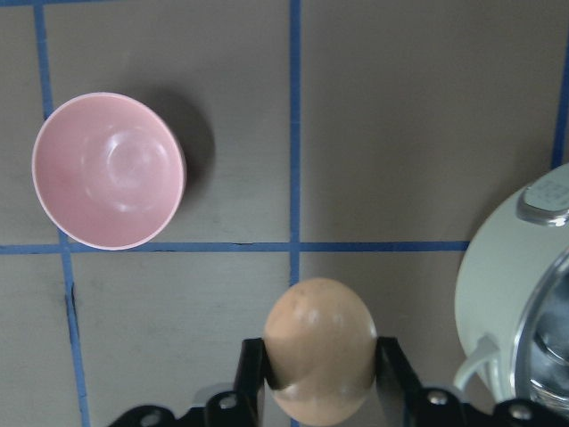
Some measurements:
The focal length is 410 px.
- Give me the depth of the surface at (446, 409). Don't use digits.
- Eleven centimetres
- Let me know the depth of the surface at (519, 21). Don't use digits.
- Thirty-six centimetres
- Who's farther from the camera here, the surface at (523, 223) or the surface at (345, 302)?
- The surface at (523, 223)
- Give the depth of the surface at (377, 68) relative to the camera. Don't use digits.
- Thirty-eight centimetres
- the surface at (81, 126) vs the surface at (300, 302), which is further away
- The surface at (81, 126)
